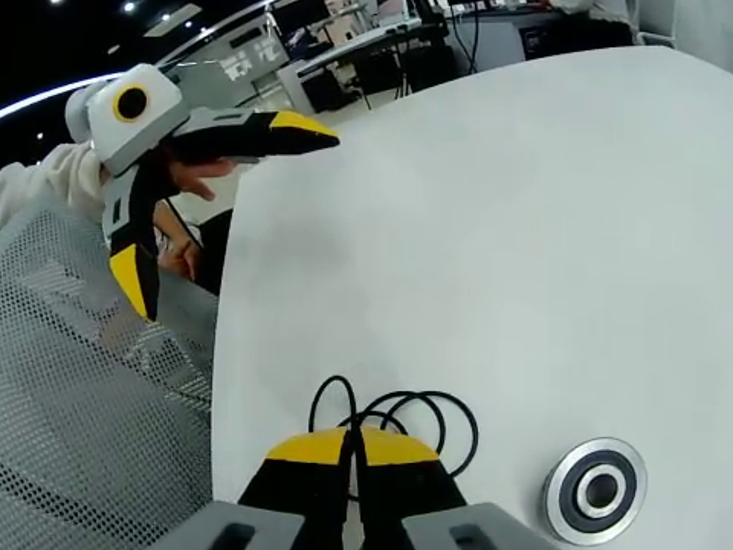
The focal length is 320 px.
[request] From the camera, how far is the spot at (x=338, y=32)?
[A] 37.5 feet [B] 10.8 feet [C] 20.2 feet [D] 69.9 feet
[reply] B
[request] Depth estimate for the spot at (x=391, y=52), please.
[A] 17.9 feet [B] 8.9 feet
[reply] B
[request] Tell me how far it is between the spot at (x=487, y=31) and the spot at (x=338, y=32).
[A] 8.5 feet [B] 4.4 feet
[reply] A
